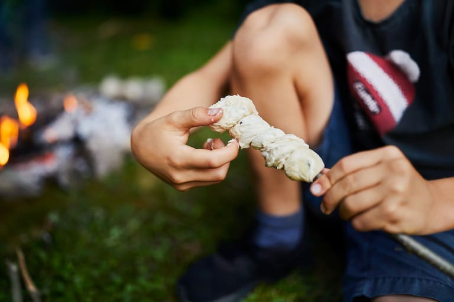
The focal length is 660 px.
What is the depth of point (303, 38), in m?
0.807
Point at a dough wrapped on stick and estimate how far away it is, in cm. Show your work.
Location: (268, 140)
Endpoints: (216, 103), (317, 174)
Size in pixels = √((317 − 216)² + (174 − 103)²) = 123 px
True size ≈ 12.5 cm
Distance = focal length × true size / size in pixels = 660 × 12.5 / 123 = 67.1 cm
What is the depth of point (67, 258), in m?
0.971
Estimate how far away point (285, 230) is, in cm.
90.0
